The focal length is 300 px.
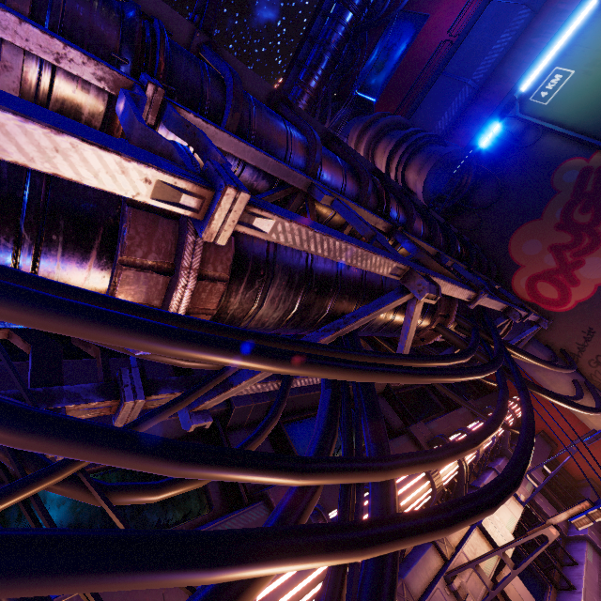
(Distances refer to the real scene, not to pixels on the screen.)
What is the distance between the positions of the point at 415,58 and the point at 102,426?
40.4 m

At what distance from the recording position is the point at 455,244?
30.6 feet

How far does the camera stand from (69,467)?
60.4 inches

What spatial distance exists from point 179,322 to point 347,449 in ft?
4.46

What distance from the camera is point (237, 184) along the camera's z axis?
1673 millimetres

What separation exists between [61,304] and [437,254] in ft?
27.7

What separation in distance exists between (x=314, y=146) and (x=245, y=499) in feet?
18.8

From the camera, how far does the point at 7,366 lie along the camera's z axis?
180 centimetres

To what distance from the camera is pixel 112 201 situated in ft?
5.87

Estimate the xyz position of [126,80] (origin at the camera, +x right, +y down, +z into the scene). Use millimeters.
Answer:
(-1619, -2047, 2793)

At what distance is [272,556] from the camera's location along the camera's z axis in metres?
0.98

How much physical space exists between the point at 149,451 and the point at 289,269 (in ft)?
6.31

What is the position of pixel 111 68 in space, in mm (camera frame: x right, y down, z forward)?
(-1700, -2088, 2699)

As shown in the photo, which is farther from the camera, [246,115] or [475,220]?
[475,220]

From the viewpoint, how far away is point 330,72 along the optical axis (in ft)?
111

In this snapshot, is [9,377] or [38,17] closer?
[38,17]

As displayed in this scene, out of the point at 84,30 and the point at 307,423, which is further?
the point at 307,423

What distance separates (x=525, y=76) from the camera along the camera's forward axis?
53.4 feet

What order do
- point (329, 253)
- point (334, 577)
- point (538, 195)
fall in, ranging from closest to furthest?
1. point (334, 577)
2. point (329, 253)
3. point (538, 195)

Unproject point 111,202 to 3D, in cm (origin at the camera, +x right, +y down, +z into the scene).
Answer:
(-113, -58, 179)

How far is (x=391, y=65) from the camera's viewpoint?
32688 mm

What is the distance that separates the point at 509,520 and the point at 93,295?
10731 millimetres

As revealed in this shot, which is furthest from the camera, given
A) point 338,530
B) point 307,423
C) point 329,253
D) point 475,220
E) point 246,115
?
point 475,220
